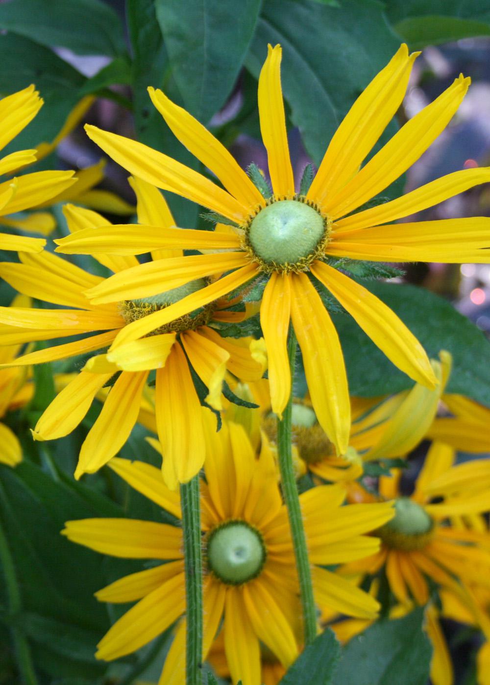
Looking at this photo, what's the depth of the flower stem near x=294, y=506?
30.8 cm
Find the distance between the yellow petal near x=142, y=239 and the camera.
28.7 cm
Which one is closer up, the pollen ring on cone near x=286, y=235 or the spot at x=238, y=11?
the pollen ring on cone near x=286, y=235
How far away from the viewer does the drooping petal near x=321, y=361 sit?
28.0 cm
Please report the distance between the lens and the flower center near x=165, y=301.
30.8 cm
Judging from the image, how far is the flower stem near x=294, y=506 from the yellow petal near x=142, y=239?
8.1 cm
Quick one: depth of the spot at x=215, y=574?
35.6 cm
how about the spot at x=343, y=195, is it farther than 20 cm from the camera
yes
